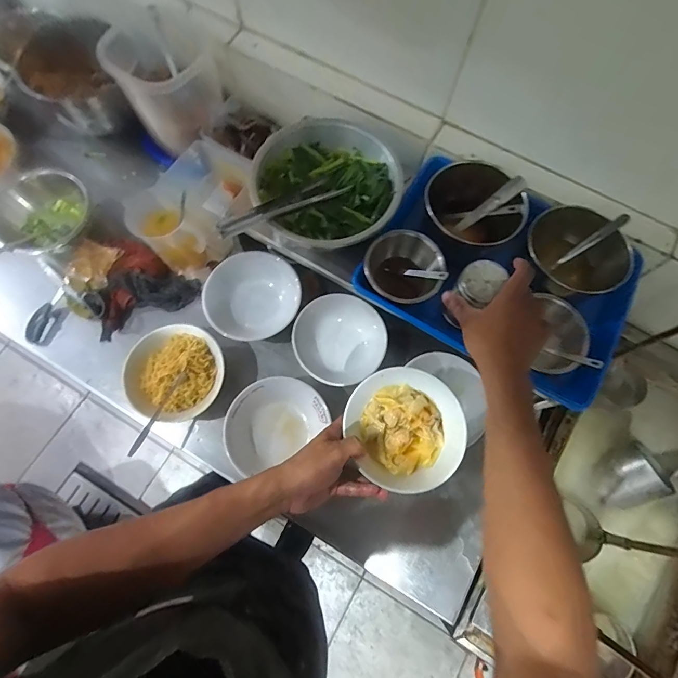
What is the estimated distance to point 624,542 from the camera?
61.1cm

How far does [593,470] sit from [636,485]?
0.065 meters

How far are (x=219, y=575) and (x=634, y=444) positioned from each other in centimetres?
74.3

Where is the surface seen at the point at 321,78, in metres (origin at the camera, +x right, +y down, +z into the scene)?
(-0.030, -0.442, 0.653)

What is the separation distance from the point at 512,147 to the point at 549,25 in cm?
16.2

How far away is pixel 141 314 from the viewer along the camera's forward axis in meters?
0.685

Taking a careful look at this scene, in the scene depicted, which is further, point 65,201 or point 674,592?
point 65,201

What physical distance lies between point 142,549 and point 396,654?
4.397 feet

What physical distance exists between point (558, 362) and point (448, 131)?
41.0 centimetres

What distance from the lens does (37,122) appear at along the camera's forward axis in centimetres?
80.4

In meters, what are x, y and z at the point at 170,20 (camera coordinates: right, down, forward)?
(-0.290, -0.548, 0.662)

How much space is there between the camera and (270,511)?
0.421 meters

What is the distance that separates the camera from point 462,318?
468mm

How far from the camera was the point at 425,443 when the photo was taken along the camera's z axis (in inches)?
19.71

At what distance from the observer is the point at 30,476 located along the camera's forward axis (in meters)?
1.503

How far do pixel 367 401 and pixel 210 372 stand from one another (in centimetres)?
26.7

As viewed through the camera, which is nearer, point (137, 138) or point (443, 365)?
point (443, 365)

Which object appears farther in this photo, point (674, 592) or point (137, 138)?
point (137, 138)

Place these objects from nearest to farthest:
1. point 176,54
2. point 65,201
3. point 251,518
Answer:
point 251,518 < point 176,54 < point 65,201

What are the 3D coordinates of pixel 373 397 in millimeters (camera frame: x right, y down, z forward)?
(47, 80, 527)

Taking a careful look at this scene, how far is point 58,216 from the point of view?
2.458 feet

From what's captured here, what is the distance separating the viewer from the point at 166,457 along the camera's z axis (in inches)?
59.37

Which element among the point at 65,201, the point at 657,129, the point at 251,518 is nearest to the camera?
the point at 251,518
